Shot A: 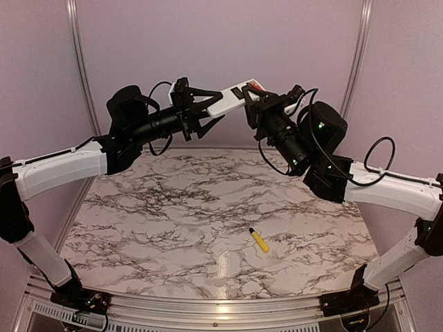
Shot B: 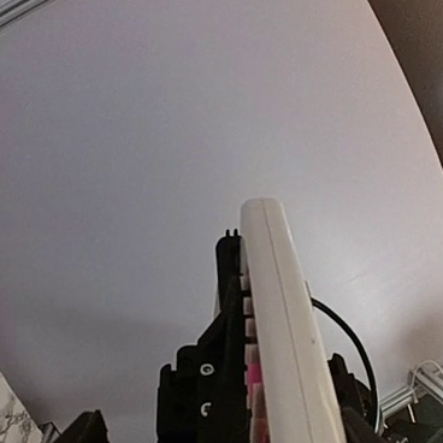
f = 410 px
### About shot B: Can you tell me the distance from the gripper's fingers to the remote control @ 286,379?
Estimated at 1.0 inches.

